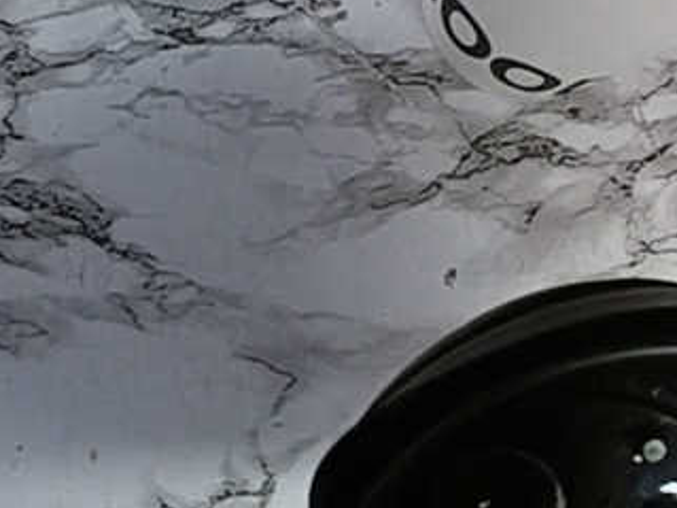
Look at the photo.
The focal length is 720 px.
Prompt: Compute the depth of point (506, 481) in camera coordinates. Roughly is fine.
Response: 90 mm.

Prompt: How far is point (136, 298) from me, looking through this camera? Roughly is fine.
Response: 180 mm.

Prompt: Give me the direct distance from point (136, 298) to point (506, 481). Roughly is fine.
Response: 118 mm.

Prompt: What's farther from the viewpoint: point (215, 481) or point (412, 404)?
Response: Point (215, 481).

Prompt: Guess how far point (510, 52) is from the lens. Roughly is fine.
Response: 172 mm.

